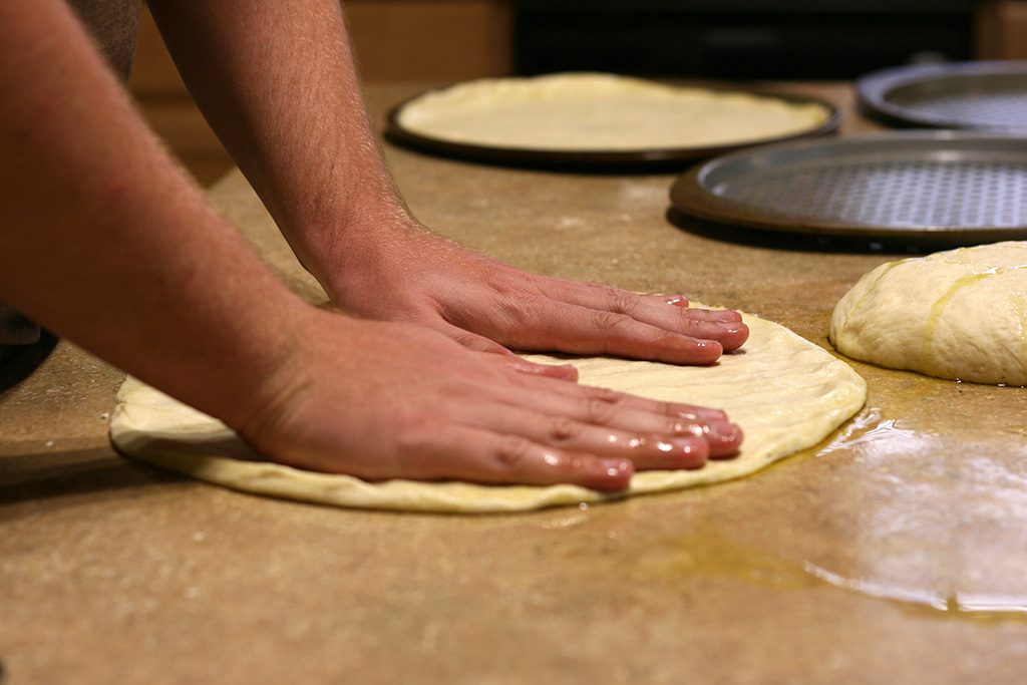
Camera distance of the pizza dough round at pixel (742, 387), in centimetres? about 76.7 centimetres
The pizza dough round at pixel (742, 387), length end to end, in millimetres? about 311 millimetres
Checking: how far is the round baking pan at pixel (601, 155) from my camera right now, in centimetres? about 114.1 centimetres
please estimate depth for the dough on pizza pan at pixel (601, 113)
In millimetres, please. about 1345 millimetres
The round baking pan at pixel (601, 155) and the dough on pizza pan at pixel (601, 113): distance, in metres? about 0.212 metres
